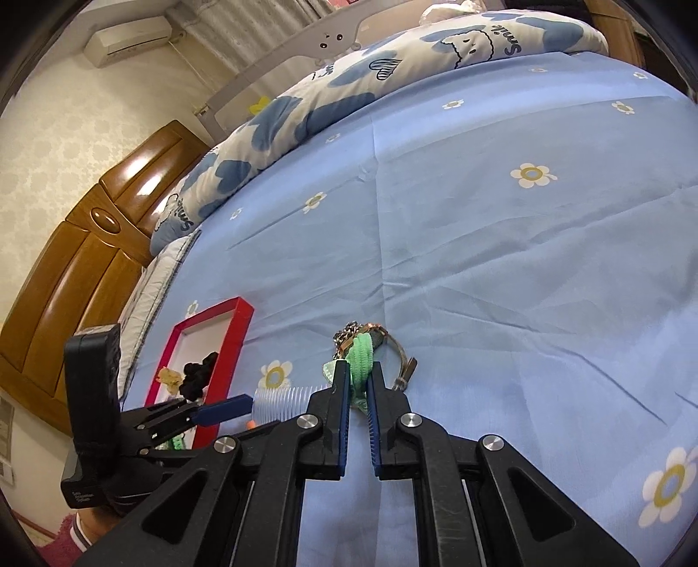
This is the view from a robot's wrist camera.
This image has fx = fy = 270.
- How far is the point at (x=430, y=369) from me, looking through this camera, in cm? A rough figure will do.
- 18 centimetres
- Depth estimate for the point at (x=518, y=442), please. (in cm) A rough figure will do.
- 12 centimetres
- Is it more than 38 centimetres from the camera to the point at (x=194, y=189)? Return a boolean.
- true
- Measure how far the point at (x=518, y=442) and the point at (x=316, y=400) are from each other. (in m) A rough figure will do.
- 0.12 metres
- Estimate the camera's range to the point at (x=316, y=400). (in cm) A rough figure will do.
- 9 centimetres
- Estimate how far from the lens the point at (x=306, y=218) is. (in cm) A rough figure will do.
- 41 centimetres
